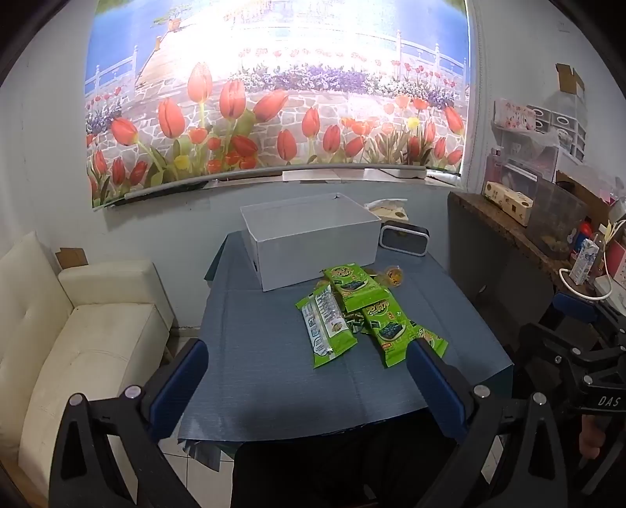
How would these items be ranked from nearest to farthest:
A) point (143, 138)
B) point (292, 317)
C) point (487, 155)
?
point (292, 317), point (143, 138), point (487, 155)

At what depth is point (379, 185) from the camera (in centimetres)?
79.4

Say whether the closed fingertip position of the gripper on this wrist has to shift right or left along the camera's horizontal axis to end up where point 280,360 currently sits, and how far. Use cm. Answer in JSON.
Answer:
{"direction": "left", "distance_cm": 4.5}

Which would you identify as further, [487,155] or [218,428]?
[487,155]

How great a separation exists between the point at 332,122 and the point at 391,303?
0.577 metres

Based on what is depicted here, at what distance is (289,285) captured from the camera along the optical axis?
518mm

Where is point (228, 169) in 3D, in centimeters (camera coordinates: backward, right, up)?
(-67.0, -24.8, 31.4)

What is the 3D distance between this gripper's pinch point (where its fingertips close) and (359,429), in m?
0.256

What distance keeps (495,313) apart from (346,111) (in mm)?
1430

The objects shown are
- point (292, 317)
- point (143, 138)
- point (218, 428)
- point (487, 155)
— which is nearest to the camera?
point (218, 428)

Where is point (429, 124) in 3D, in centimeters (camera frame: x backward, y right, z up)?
(-69.3, 44.7, 54.5)

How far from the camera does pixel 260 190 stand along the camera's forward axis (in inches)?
29.85

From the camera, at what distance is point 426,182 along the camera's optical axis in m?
0.839

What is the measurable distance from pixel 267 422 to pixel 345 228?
39.0 cm

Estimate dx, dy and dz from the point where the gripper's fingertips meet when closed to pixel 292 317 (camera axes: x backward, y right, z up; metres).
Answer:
(-0.314, -0.030, -0.054)

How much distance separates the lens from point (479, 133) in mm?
677

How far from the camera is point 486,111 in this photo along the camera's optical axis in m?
0.612

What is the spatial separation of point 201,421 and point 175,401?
27.9cm

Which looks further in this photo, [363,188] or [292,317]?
[363,188]

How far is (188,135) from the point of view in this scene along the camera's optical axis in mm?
576

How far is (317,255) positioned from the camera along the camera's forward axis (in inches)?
19.79

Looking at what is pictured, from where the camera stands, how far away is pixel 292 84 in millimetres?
550

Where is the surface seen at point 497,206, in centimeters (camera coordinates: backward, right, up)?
(-70.9, 74.5, 25.2)

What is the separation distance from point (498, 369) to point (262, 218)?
65.1cm

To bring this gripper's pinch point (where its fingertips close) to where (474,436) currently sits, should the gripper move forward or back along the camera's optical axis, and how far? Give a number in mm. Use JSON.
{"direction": "back", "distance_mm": 87}

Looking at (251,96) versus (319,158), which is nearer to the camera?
(251,96)
